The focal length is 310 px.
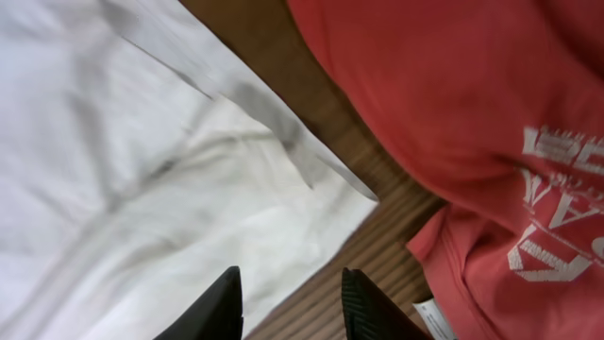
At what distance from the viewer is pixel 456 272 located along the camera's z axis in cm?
18.3

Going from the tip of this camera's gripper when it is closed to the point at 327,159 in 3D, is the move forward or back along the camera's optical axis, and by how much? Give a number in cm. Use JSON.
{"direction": "forward", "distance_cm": 10.3}

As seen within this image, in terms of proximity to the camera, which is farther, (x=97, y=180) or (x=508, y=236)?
(x=97, y=180)

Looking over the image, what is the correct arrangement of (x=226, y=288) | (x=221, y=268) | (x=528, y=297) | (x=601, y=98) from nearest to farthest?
(x=226, y=288), (x=601, y=98), (x=528, y=297), (x=221, y=268)

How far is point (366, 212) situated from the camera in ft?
0.654

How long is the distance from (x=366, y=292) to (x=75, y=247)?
9.34 inches

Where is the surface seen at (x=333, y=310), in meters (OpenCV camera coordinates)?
(0.024, 0.097, 0.209)

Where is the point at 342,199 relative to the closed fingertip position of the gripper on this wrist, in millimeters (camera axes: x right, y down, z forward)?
(28, -15, 105)

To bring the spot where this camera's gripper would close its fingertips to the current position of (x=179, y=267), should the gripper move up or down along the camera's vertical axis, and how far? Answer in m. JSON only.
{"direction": "down", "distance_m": 0.035}

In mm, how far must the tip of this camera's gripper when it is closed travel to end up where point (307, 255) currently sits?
114

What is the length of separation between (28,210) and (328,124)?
228mm

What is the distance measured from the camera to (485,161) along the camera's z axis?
17.5cm

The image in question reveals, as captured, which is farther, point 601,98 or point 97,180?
point 97,180

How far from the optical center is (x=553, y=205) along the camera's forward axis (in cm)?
17.9

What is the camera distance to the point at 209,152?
0.205 metres

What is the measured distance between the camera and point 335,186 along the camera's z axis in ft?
0.654

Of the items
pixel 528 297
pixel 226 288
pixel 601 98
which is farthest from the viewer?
pixel 528 297

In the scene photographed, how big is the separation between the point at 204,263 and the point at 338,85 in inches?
5.95

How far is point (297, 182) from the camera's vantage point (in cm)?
20.1

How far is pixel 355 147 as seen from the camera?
0.642ft

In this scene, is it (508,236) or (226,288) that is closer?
(226,288)

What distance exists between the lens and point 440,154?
179mm

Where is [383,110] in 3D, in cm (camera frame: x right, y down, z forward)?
(5.0, -3.4, 18.1)

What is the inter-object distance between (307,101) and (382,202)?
0.266 ft

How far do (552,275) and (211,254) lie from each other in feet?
0.684

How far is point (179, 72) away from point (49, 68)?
0.309 feet

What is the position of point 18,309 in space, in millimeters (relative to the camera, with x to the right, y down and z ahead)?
(-217, 108, 235)
